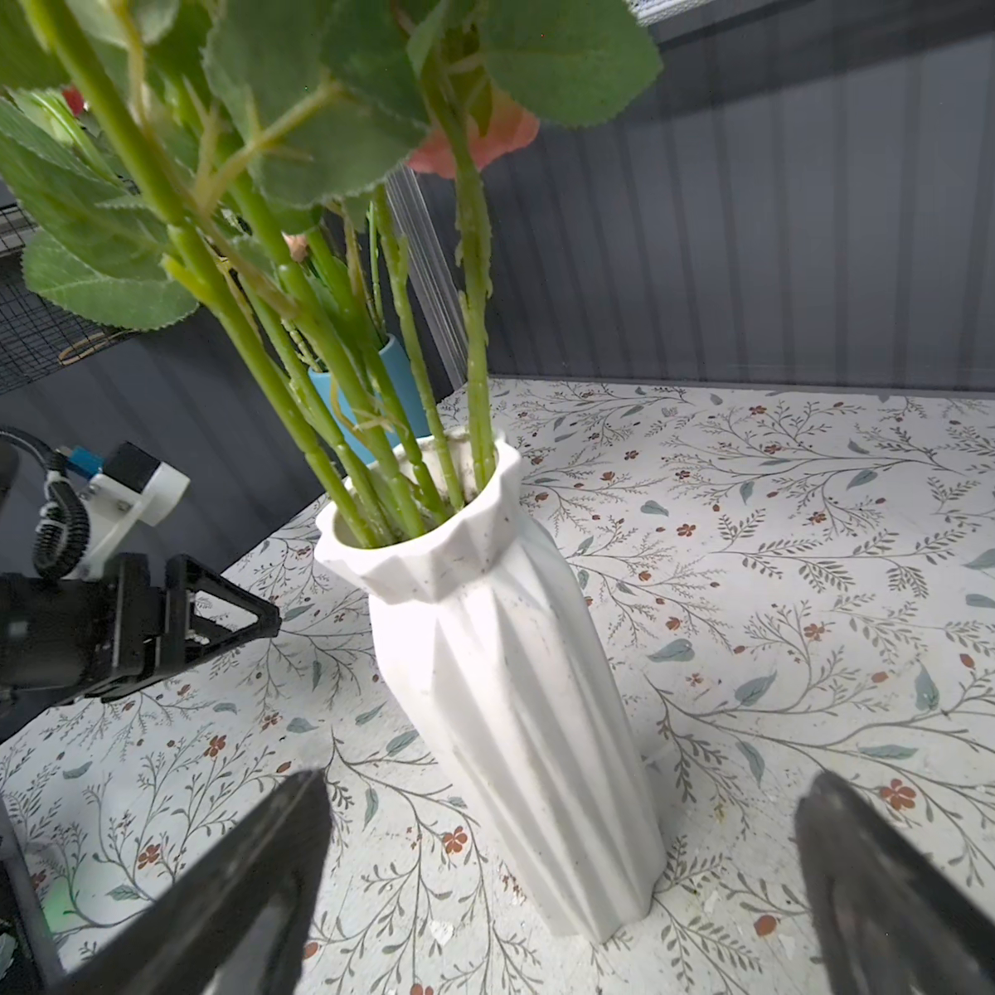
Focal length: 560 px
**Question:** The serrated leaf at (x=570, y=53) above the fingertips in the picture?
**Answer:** Yep

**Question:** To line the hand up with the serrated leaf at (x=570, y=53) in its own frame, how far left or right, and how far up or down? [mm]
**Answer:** Right 3 mm, then up 114 mm

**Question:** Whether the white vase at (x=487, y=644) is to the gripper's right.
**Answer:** Nope

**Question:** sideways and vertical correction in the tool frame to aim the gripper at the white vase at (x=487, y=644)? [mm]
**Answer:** Left 23 mm, then down 34 mm

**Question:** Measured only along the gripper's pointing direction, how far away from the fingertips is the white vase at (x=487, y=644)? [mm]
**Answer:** 75 mm

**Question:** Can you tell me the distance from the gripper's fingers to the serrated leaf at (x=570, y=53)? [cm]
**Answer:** 15.1 cm

